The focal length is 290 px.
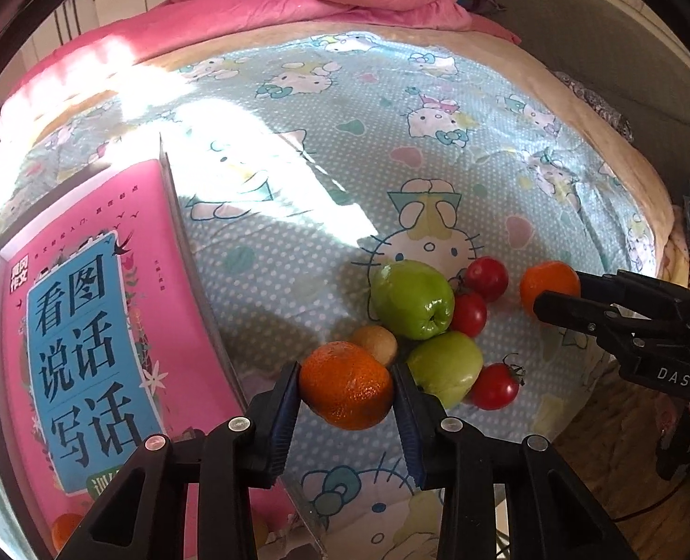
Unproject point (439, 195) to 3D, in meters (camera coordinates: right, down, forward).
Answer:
(0.076, -0.070, 0.220)

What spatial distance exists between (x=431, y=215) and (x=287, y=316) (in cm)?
13.0

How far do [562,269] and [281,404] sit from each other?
0.174 meters

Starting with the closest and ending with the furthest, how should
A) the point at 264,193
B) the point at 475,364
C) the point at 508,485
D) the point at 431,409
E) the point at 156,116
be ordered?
the point at 508,485 < the point at 431,409 < the point at 475,364 < the point at 264,193 < the point at 156,116

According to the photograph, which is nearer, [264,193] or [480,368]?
[480,368]

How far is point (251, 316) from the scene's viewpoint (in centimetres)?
15.9

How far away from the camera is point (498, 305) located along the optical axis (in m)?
0.181

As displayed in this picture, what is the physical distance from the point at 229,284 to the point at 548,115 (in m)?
0.558

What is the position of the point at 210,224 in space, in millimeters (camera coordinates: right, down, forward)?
(-93, -39, 183)

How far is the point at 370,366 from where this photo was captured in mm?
106

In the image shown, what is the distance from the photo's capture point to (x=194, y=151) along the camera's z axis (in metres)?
0.218

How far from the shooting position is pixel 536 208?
0.227 meters

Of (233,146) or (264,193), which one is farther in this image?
(233,146)

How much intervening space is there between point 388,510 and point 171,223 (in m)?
0.225

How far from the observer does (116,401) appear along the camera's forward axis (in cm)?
11.7

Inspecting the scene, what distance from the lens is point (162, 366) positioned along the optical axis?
5.22 inches

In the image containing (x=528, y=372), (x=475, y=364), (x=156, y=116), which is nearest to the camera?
(x=475, y=364)

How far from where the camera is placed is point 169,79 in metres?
0.292

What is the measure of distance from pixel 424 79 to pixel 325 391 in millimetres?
424

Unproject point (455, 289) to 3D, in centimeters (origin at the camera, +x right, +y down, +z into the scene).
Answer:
(7.4, 0.6, 18.5)

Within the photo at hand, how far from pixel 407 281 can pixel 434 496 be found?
0.125 meters

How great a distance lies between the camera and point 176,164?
0.209 metres

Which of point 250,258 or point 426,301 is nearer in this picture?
point 426,301
